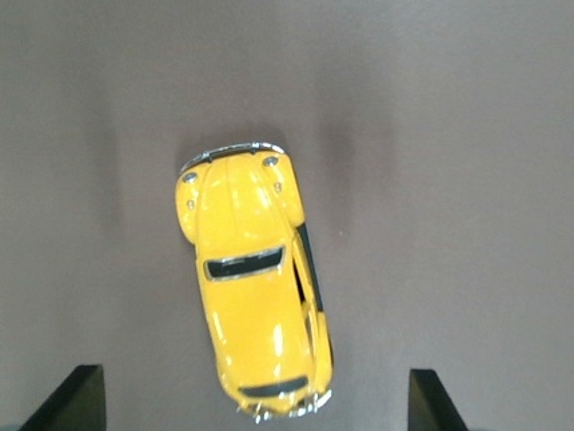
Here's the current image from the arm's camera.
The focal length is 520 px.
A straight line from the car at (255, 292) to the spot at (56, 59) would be 12 cm long.
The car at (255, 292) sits 18 cm from the camera.
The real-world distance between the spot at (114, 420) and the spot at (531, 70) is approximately 23 cm.
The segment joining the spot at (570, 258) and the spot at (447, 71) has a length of 9 cm.
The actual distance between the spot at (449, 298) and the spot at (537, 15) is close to 12 cm.
